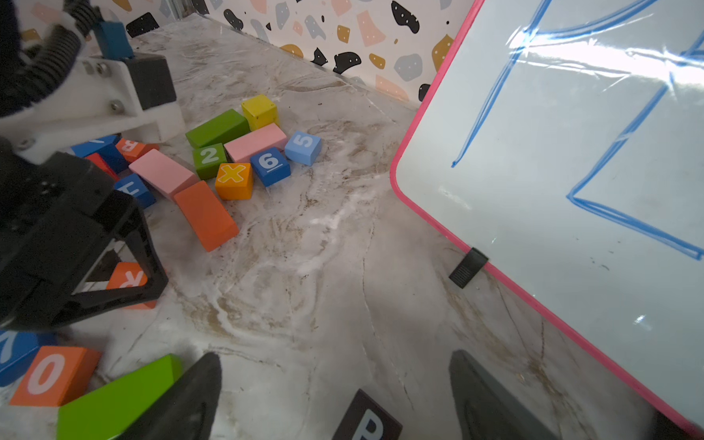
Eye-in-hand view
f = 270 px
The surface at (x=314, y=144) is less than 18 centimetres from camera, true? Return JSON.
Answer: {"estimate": false}
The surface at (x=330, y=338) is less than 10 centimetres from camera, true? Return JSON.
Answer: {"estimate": false}
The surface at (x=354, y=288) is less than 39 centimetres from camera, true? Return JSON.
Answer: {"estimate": true}
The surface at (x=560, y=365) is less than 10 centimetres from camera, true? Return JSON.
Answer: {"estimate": false}
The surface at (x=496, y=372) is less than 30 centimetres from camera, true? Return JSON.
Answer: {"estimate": true}
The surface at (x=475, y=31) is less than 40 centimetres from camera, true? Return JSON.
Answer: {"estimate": true}
